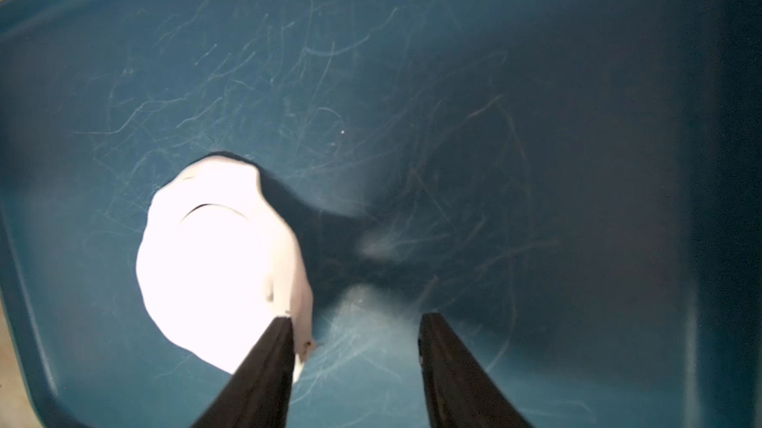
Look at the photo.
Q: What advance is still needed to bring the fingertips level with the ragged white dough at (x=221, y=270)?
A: 37 millimeters
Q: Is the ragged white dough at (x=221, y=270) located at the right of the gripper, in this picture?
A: No
